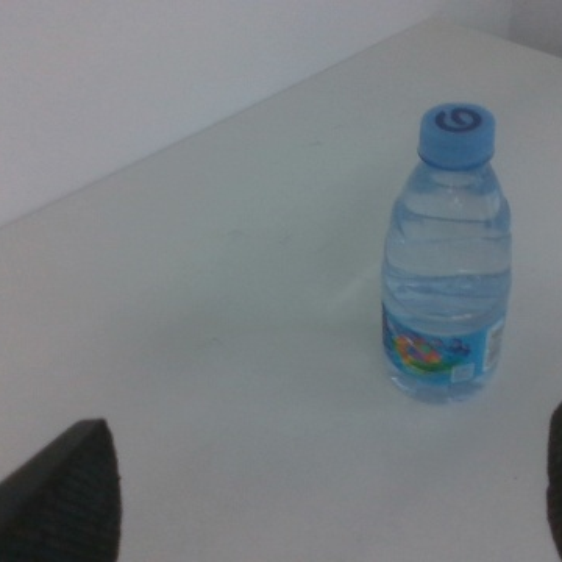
The bottle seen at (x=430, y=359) is located 261 mm from the end effector's fingertips.
